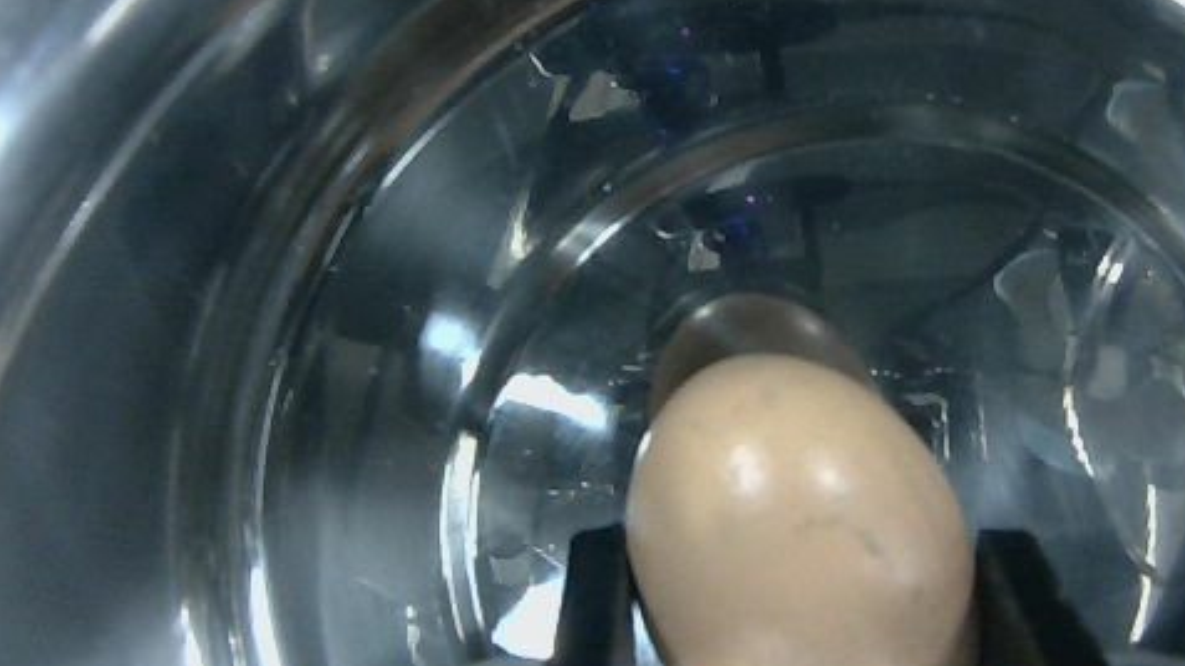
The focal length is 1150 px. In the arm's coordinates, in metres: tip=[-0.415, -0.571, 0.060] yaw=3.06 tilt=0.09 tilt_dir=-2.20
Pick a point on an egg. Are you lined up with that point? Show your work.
Egg: at (801, 560)
Spot straight below the gripper: (801, 604)
Offset right in the picture ~ -0.002 m
Offset up in the picture ~ 0.016 m
Picture right, in the arm's axes = (cos(yaw), sin(yaw)) = (cos(3.06), sin(3.06)) = (-0.997, 0.082)
Picture up, in the arm's axes = (-sin(yaw), cos(yaw)) = (-0.082, -0.997)
Move = offset right * picture right + offset up * picture up = -0.002 * (-0.997, 0.082) + 0.016 * (-0.082, -0.997) = (0.001, -0.016) m
New position = tip + move = (-0.415, -0.571) + (0.001, -0.016) = (-0.414, -0.587) m
Distance to move = sqrt(0.001**2 + (-0.016)**2) = 0.016 m
Lined up (within 0.02 m)? 0.016 < 0.02, so yes
